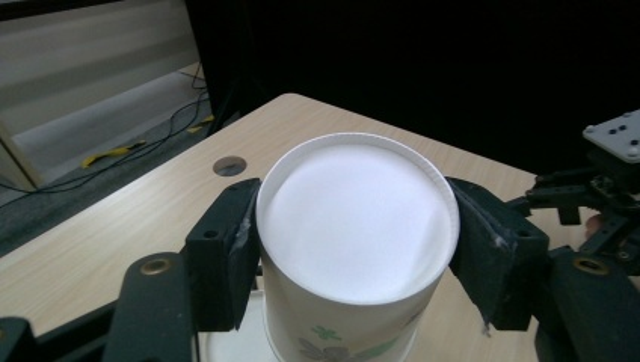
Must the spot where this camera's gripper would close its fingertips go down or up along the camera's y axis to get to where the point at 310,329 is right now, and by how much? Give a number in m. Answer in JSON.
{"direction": "down", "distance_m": 0.031}

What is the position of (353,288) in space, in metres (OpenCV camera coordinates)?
(0.008, 0.025, 0.076)

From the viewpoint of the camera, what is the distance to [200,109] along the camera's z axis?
192.7cm

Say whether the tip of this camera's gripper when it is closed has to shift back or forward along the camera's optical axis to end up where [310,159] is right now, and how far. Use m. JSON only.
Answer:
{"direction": "back", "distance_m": 0.019}

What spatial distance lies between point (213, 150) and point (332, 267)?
47.5 centimetres

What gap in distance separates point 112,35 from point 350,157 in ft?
5.481

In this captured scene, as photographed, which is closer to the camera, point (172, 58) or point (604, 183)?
point (604, 183)

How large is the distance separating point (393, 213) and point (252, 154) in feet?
1.458

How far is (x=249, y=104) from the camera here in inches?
63.13

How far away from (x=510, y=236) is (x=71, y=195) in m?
1.658

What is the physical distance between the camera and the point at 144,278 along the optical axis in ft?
0.204

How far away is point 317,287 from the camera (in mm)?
76

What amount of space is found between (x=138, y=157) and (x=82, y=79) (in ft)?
1.284

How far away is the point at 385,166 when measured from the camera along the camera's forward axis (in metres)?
0.094

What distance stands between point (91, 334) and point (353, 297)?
53mm

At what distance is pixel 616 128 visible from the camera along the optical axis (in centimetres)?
28.0

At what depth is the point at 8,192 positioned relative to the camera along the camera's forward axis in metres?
1.304

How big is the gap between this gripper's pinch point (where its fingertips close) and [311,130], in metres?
0.466

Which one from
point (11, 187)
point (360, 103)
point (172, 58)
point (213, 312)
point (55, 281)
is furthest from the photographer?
point (172, 58)

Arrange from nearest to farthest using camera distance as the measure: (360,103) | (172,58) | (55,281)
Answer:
(55,281) < (360,103) < (172,58)

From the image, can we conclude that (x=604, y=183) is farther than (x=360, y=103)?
No

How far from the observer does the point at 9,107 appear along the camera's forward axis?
1.186 meters

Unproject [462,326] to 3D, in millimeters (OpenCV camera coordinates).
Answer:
(137, 140, 314)

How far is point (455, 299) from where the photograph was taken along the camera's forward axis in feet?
1.100

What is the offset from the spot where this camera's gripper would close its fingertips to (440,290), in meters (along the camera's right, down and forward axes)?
(0.116, 0.107, 0.229)

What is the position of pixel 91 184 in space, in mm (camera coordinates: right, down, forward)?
(-980, 15, 1391)

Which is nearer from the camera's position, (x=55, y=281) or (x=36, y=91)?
(x=55, y=281)
